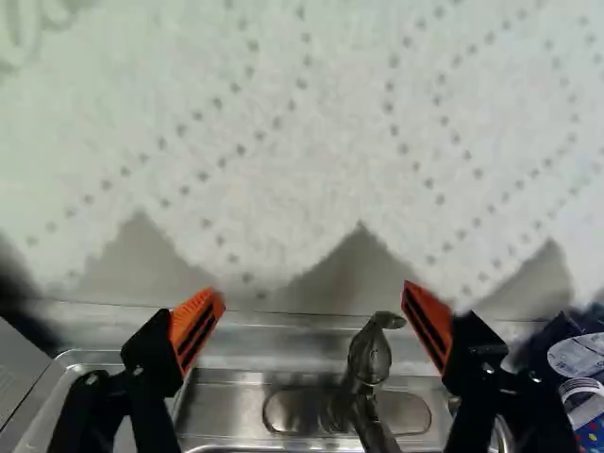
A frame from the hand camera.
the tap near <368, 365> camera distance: 240 mm
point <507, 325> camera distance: 386 mm
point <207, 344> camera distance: 383 mm
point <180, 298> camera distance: 356 mm
